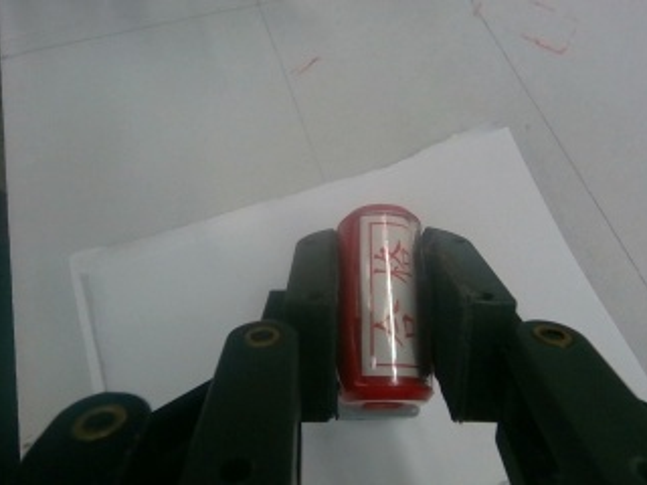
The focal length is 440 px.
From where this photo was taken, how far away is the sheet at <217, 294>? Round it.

Looks like 14cm.

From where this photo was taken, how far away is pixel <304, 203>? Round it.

Looks like 15cm.

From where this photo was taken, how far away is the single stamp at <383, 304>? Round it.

Looks like 9cm.

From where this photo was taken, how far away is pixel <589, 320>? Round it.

Looks like 14cm.

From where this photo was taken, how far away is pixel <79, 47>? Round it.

Looks like 18cm.

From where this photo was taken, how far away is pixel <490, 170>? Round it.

Looks like 15cm.

